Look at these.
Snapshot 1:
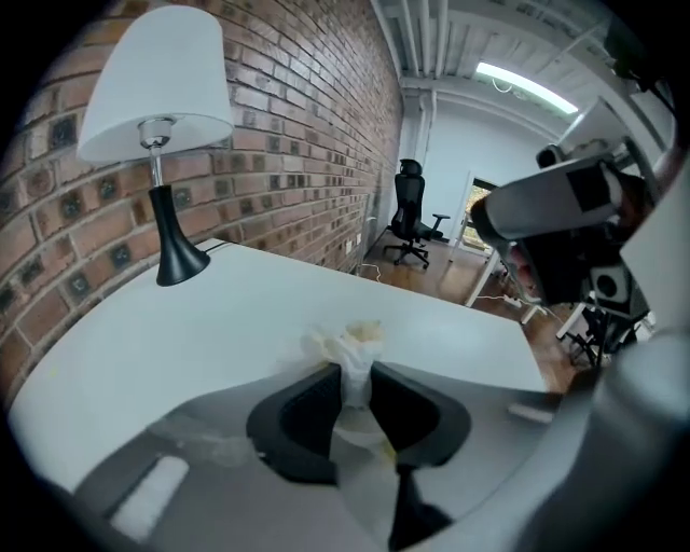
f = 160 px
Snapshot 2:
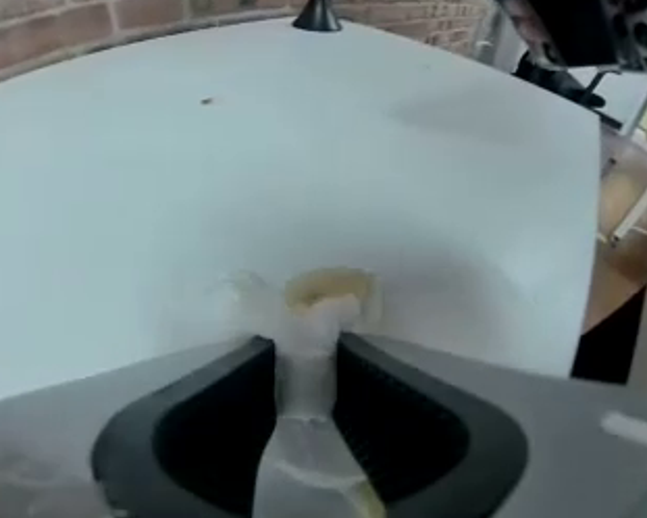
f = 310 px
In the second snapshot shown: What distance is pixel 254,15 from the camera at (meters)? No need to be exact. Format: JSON {"result_m": 0.5}
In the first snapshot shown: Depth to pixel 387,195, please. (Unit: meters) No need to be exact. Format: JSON {"result_m": 2.2}
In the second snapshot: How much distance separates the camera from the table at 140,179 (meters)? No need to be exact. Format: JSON {"result_m": 0.2}
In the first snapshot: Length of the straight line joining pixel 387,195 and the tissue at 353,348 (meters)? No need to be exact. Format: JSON {"result_m": 2.6}
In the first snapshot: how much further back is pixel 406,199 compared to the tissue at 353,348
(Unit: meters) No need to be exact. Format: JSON {"result_m": 1.5}
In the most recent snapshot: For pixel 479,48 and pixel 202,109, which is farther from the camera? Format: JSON {"result": "pixel 479,48"}
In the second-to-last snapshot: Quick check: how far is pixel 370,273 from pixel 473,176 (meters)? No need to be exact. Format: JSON {"result_m": 2.5}
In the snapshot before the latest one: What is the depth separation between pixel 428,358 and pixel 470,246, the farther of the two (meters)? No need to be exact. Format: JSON {"result_m": 2.5}
